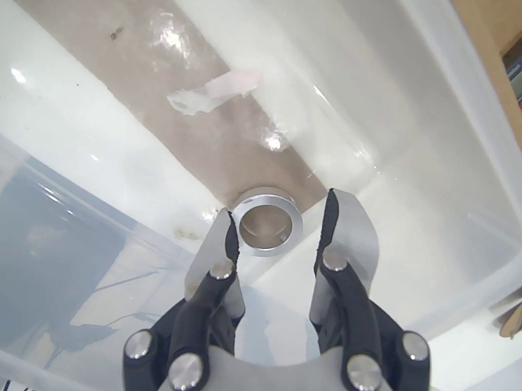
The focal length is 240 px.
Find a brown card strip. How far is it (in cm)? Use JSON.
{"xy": [114, 17], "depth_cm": 10.6}
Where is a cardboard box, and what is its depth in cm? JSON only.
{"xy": [496, 3], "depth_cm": 11.4}
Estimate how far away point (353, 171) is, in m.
0.158
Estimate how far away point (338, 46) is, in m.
0.122
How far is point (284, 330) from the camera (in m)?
0.233
